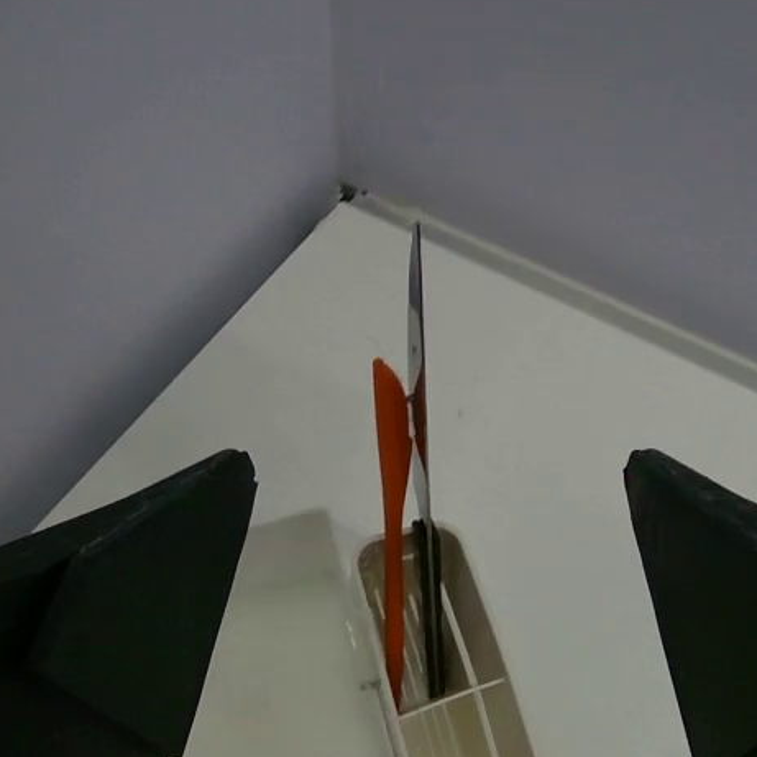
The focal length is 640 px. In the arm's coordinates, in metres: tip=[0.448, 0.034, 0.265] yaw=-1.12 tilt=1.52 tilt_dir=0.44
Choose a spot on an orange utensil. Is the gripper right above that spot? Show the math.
Orange utensil: at (389, 532)
Spot straight below the gripper: (402, 615)
Gap right in the image ≈ -0.007 m
Gap up in the image ≈ 0.025 m
Image right, in the arm's axes = (cos(yaw), sin(yaw)) = (cos(-1.12), sin(-1.12)) = (0.436, -0.900)
Image up, in the arm's axes = (-sin(yaw), cos(yaw)) = (0.900, 0.436)
Move = gap right × image right + gap up × image up = -0.007 × (0.436, -0.900) + 0.025 × (0.900, 0.436) = (0.019, 0.017) m
Goal = tip + move = (0.448, 0.034) + (0.019, 0.017) = (0.467, 0.051) m
Length of the move = √(0.019² + 0.017²) = 0.025 m
Lined up (within 0.02 m)? 0.025 ≥ 0.02, so no
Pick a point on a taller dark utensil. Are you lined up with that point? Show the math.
Taller dark utensil: at (421, 352)
Spot straight below the gripper: (402, 615)
Gap right in the image ≈ -0.003 m
Gap up in the image ≈ 0.051 m
Image right, in the arm's axes = (cos(yaw), sin(yaw)) = (cos(-1.12), sin(-1.12)) = (0.436, -0.900)
Image up, in the arm's axes = (-sin(yaw), cos(yaw)) = (0.900, 0.436)
Move = gap right × image right + gap up × image up = -0.003 × (0.436, -0.900) + 0.051 × (0.900, 0.436) = (0.045, 0.025) m
Goal = tip + move = (0.448, 0.034) + (0.045, 0.025) = (0.493, 0.059) m
Length of the move = √(0.045² + 0.025²) = 0.051 m
Lined up (within 0.02 m)? 0.051 ≥ 0.02, so no
